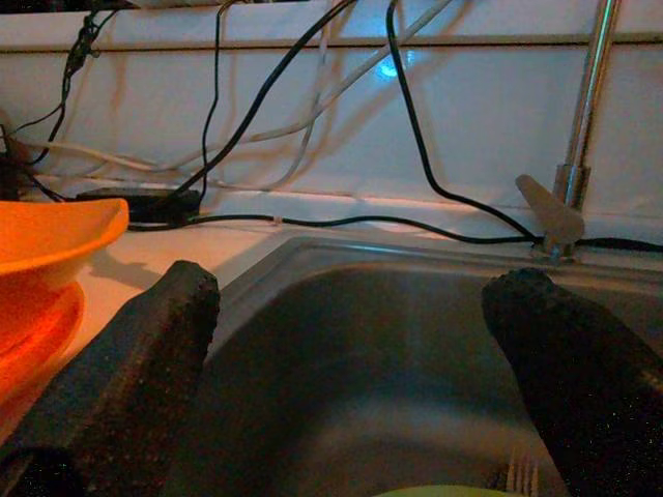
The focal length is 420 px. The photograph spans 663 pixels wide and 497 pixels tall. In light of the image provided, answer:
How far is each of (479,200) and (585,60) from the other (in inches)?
5.96

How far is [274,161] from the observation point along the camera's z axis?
489 millimetres

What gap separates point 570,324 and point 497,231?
381mm

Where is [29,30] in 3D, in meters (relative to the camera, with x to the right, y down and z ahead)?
(-0.363, -0.258, 0.507)

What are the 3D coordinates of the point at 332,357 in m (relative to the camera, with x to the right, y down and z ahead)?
(0.001, 0.106, 0.393)

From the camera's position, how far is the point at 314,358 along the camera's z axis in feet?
1.243

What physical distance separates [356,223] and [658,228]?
30.1 cm

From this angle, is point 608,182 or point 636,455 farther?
point 608,182

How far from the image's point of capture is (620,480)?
0.218 ft

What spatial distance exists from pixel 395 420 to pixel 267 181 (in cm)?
29.7

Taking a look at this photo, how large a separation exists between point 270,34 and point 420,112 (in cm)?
17.2

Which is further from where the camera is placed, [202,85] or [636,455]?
[202,85]

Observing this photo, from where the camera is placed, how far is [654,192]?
40.1 cm

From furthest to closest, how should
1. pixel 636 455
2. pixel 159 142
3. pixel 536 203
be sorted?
1. pixel 159 142
2. pixel 536 203
3. pixel 636 455

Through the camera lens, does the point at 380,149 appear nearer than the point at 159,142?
Yes

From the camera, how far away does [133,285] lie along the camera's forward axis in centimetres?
31.8

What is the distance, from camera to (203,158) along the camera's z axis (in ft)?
1.646

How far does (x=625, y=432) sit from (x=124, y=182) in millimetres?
589

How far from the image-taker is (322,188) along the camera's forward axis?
487 mm

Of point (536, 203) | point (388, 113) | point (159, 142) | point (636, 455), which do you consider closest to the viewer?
point (636, 455)

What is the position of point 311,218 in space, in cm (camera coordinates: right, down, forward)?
(-2.3, -2.9, 49.3)

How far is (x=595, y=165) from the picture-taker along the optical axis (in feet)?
1.330

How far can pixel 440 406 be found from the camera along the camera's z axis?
0.409 meters
